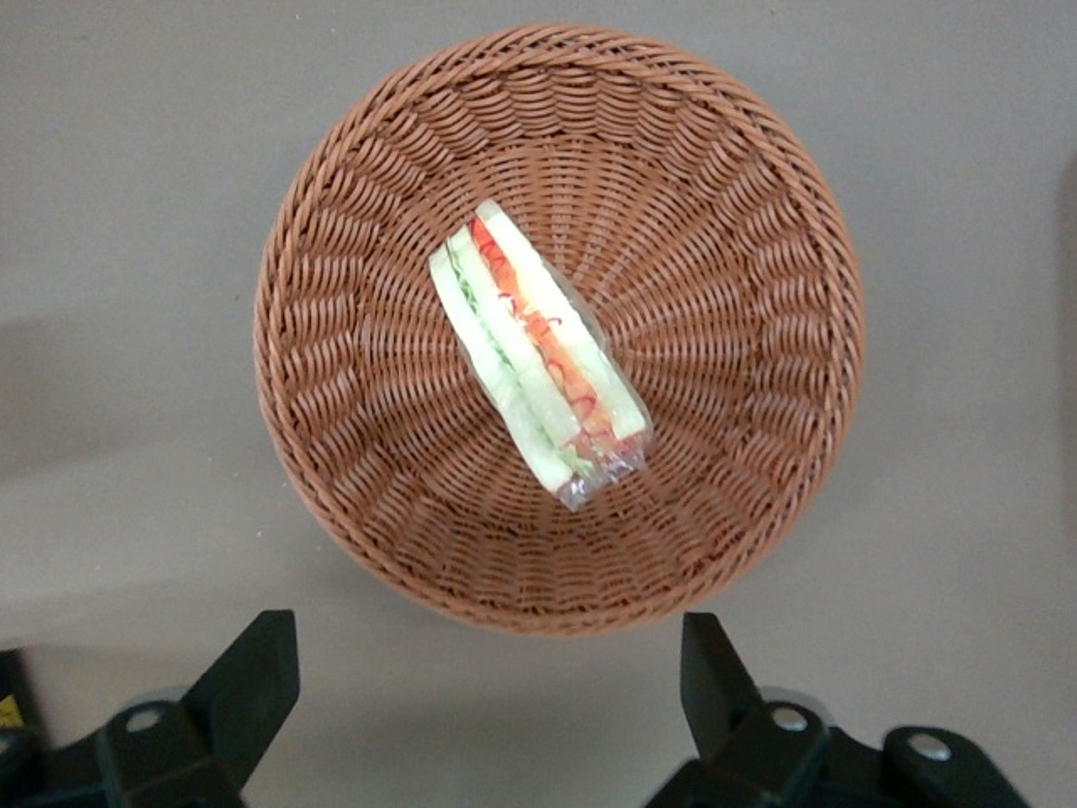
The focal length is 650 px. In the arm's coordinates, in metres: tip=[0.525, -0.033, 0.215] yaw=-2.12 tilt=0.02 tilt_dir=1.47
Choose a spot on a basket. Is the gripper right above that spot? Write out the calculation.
Basket: pixel (741, 217)
Spot straight below the gripper: (525, 438)
Offset right in the picture ≈ 0.111 m
Offset up in the picture ≈ 0.119 m
Picture right, in the arm's axes = (cos(yaw), sin(yaw)) = (cos(-2.12), sin(-2.12)) = (-0.522, -0.853)
Picture up, in the arm's axes = (-sin(yaw), cos(yaw)) = (0.853, -0.522)
Move = offset right × picture right + offset up × picture up = 0.111 × (-0.522, -0.853) + 0.119 × (0.853, -0.522) = (0.044, -0.157) m
Target = tip + move = (0.525, -0.033) + (0.044, -0.157) = (0.569, -0.190) m
Distance to move = √(0.044² + (-0.157)²) = 0.163 m
Lined up (within 0.02 m)? 0.163 ≥ 0.02, so no
